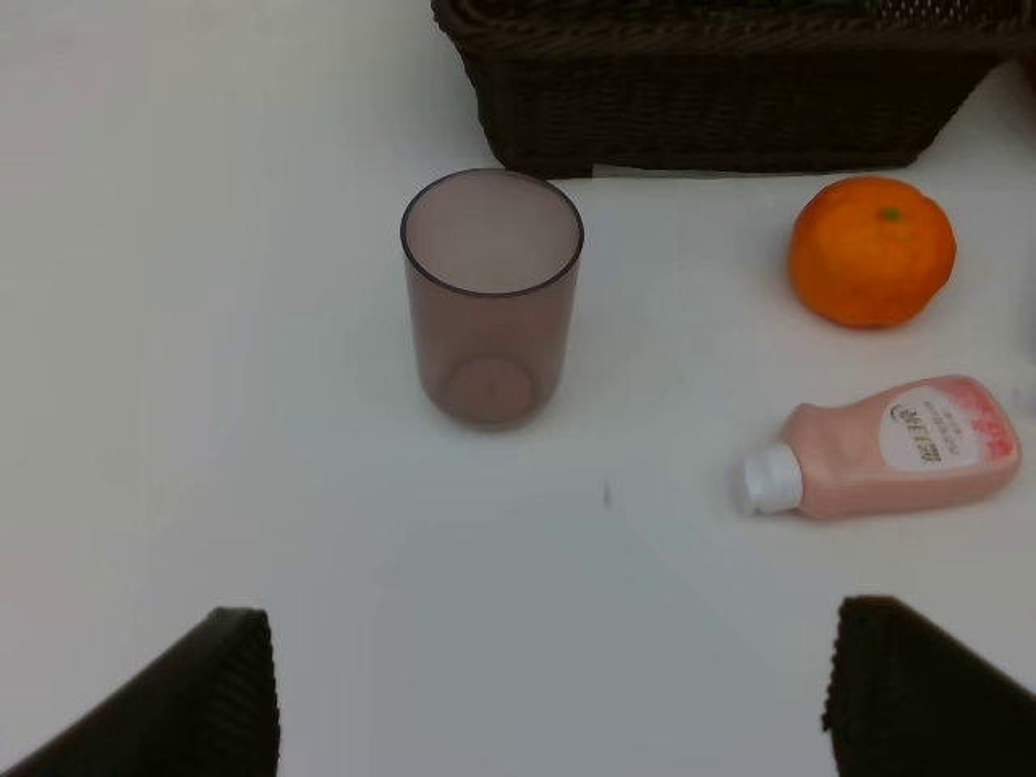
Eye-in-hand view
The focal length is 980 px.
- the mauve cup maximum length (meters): 0.110
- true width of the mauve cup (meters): 0.066
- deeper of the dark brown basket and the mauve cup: dark brown basket
